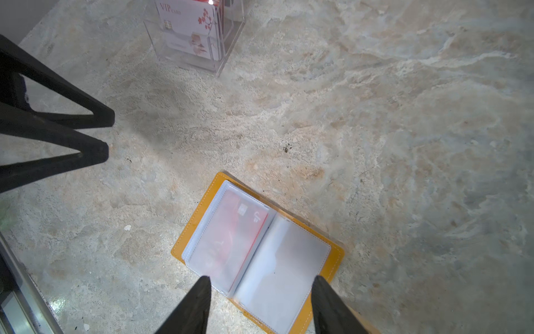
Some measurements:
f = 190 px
1. After mirroring the image top-to-bottom, on which side of the gripper, left or right, would the white card at pixel (188, 28) sit?
Left.
2. Which way, right or left, should a helper shove the white card at pixel (188, 28), as seen by the camera, so the gap between it and the gripper grows?
Left.
3. Which is safer from a crop that removes the bottom part of the photo, the white card at pixel (188, 28) or the red credit card at pixel (231, 231)?
The white card.
